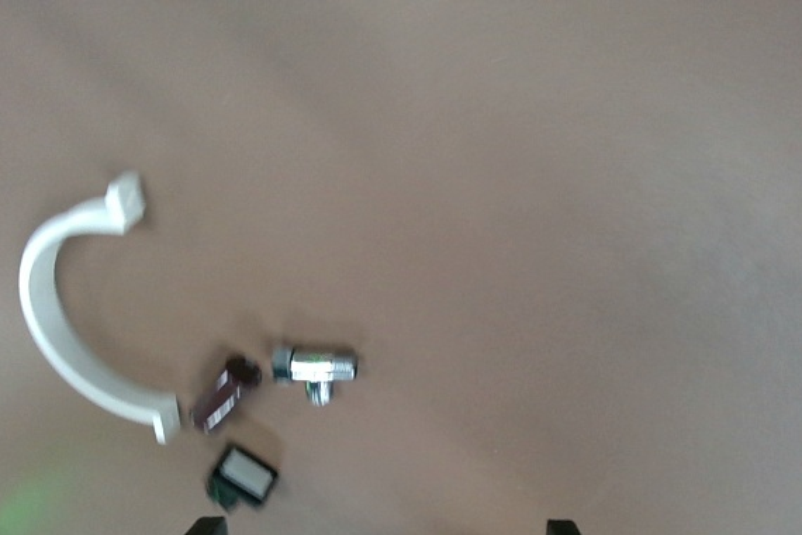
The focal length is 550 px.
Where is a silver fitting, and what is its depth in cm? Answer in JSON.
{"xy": [318, 369], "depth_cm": 37.6}
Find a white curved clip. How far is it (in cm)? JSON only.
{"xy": [111, 214], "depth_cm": 33.3}
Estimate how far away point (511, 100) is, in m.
0.291
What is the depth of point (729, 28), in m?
0.263
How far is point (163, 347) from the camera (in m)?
0.405
